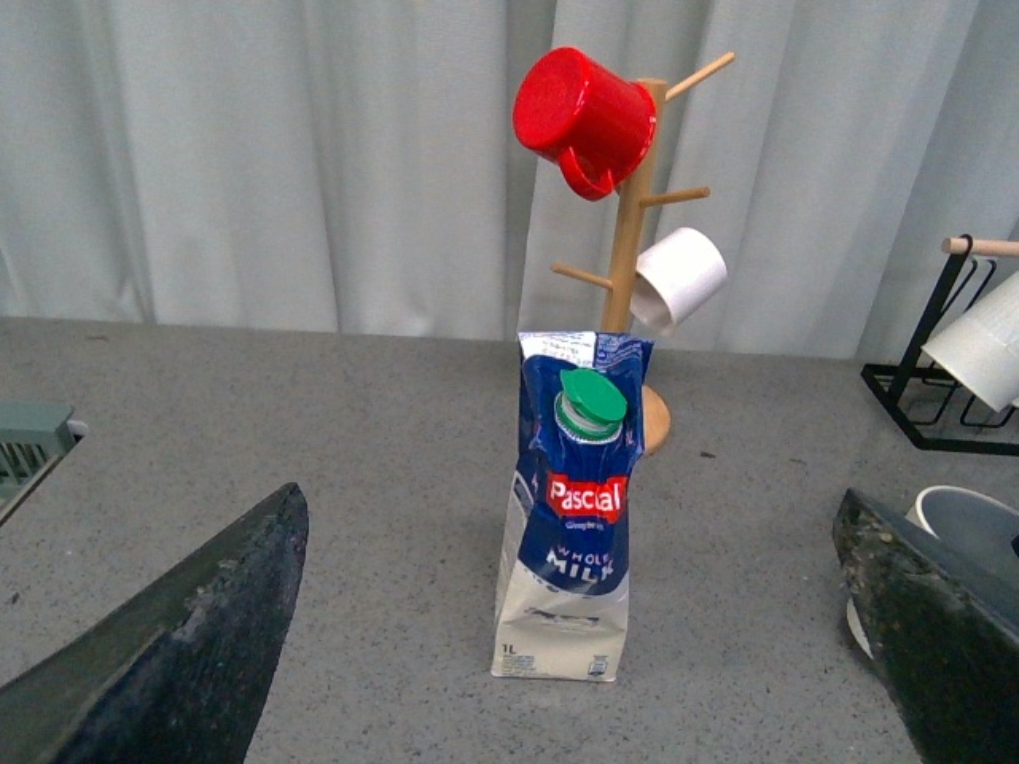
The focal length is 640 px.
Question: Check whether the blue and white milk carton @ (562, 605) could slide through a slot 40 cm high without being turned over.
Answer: Yes

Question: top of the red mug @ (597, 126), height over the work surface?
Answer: 30.3 cm

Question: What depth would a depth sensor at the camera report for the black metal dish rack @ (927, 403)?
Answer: 64.3 cm

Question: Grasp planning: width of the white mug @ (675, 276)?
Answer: 8.5 cm

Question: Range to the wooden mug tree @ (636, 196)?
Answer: 46.8 cm

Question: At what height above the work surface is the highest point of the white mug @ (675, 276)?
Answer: 17.0 cm

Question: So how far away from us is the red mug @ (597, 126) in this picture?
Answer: 39.3 cm

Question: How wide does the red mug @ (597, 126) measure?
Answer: 9.1 cm

